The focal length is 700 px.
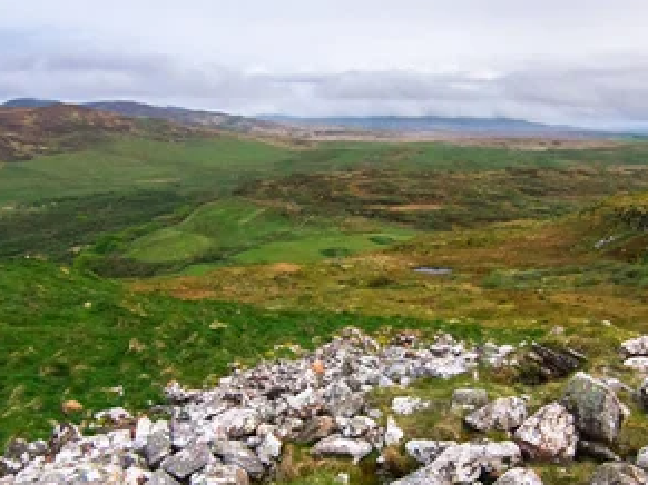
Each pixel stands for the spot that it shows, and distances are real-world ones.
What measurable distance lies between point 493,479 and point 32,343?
21387 mm

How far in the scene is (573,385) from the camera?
14.3 metres

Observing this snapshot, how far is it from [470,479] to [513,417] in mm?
2769

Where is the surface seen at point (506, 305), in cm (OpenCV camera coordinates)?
(1336, 473, 5059)

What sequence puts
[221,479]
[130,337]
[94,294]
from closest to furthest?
1. [221,479]
2. [130,337]
3. [94,294]

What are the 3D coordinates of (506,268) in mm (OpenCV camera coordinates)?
(20698, 3051, 78697)

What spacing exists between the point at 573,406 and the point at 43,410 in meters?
15.6

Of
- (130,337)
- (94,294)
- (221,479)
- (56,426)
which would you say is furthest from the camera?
(94,294)

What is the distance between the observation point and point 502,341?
1232 inches

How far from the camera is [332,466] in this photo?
530 inches

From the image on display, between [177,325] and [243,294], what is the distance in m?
31.0

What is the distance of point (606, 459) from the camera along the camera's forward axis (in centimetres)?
1292

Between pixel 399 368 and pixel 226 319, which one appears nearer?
pixel 399 368

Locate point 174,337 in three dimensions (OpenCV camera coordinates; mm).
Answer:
(-6330, 4076, 29537)

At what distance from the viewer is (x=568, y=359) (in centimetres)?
1978

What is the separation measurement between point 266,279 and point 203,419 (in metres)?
56.4

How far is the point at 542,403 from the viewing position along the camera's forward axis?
15031 millimetres

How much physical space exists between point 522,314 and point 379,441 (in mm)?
33992

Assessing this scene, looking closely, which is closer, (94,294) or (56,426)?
(56,426)

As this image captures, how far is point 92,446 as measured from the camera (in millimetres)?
17151

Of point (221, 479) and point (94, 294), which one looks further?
point (94, 294)

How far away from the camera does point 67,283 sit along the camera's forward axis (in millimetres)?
39630

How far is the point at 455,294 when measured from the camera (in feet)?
192
